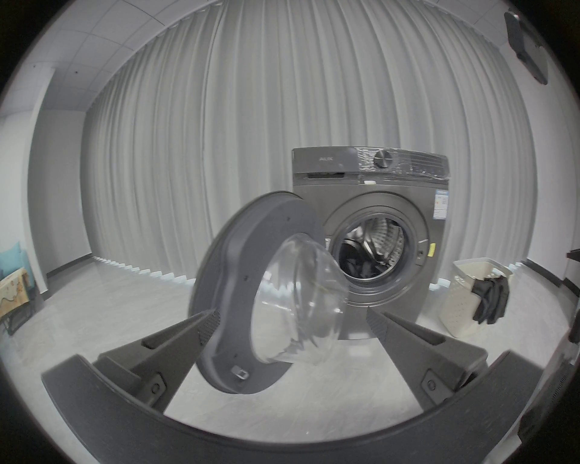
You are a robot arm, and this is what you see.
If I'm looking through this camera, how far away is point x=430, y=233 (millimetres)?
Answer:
474
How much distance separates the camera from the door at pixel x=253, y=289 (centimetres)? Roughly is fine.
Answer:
21
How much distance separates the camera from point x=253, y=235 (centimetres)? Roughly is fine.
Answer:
21
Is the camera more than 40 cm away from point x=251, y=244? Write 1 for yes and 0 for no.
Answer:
0
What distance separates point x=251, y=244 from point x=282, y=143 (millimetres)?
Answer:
939
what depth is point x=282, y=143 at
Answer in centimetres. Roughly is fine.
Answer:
94
